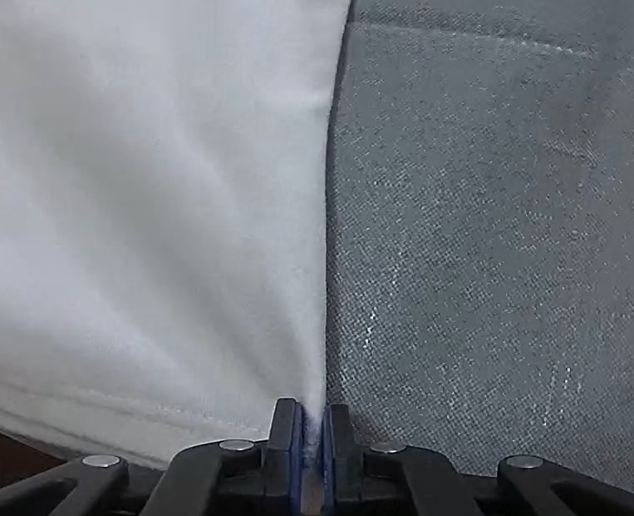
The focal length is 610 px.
Operator: depth from camera for point [538, 37]
In inches, please.
Robot: about 7.9 inches
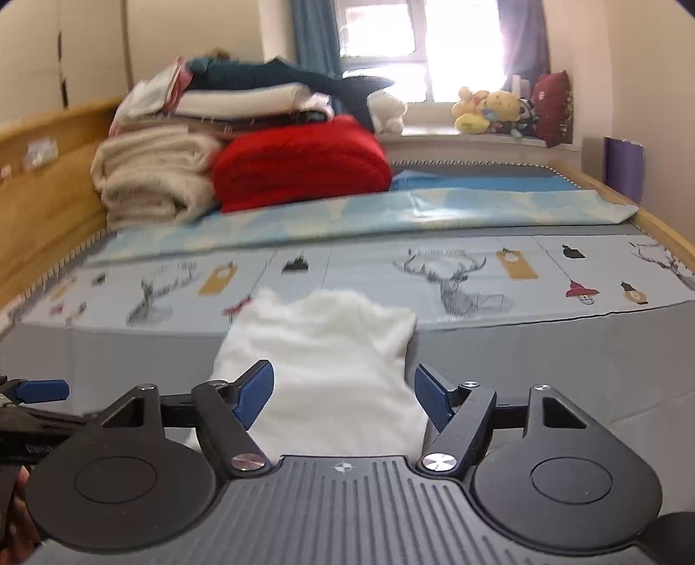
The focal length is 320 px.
Operator: depth from camera for point [309, 50]
In inches, please.
Robot: about 62.7 inches
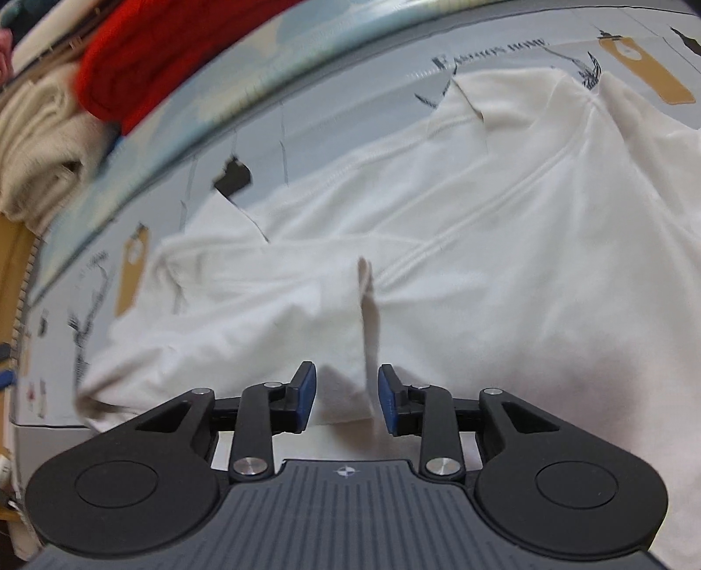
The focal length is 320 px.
Operator: depth from camera for point [253, 553]
In inches, please.
Robot: about 1.4 inches
